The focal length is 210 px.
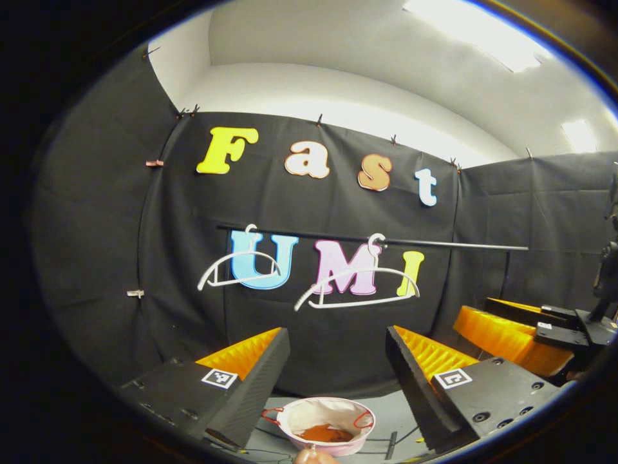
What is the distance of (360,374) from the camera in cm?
92.9

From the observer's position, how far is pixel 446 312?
1.00m

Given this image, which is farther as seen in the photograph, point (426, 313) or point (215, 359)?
point (426, 313)

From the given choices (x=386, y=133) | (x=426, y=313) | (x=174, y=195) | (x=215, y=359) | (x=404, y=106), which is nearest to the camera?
(x=215, y=359)

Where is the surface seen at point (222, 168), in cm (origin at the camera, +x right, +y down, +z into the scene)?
(-45.1, -36.2, 94.3)

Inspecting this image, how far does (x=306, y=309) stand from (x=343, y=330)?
245mm

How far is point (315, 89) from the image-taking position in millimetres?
1546

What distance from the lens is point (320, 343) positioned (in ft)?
3.07

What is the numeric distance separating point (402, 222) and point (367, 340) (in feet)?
2.59

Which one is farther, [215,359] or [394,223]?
[394,223]

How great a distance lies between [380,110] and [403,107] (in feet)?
1.03

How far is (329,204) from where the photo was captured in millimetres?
1020

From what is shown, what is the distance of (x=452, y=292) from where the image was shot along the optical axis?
3.339 feet

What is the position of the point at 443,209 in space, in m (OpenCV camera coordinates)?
(0.851, -0.168, 1.107)

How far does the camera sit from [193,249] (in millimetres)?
893

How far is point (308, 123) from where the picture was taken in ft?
3.50

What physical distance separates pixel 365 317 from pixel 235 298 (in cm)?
67.5

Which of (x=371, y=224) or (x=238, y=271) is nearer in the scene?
(x=238, y=271)

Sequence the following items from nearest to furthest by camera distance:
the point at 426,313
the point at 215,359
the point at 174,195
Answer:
the point at 215,359 → the point at 174,195 → the point at 426,313

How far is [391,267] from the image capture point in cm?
103.7

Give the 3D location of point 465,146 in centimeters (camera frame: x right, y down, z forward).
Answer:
(165.1, -109.0, 157.9)

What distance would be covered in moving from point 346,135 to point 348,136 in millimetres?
18

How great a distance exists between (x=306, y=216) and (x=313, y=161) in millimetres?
339
